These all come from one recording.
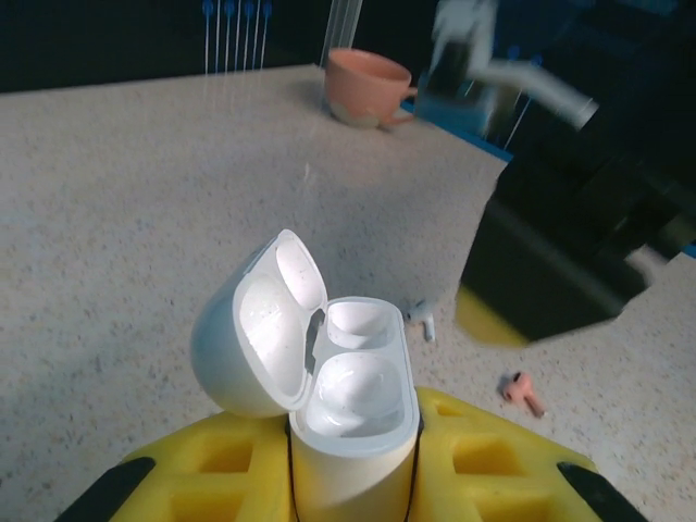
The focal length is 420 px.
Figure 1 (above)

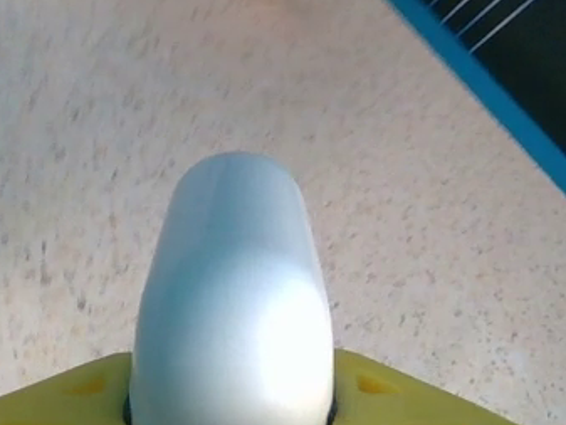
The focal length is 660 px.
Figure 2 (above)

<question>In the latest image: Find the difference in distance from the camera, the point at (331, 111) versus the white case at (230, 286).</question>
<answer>35.4 centimeters</answer>
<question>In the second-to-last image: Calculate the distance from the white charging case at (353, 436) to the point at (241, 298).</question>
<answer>2.8 centimeters</answer>
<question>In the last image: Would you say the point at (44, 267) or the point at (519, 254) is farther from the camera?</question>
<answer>the point at (519, 254)</answer>
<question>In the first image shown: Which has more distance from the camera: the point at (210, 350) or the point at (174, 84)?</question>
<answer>the point at (174, 84)</answer>
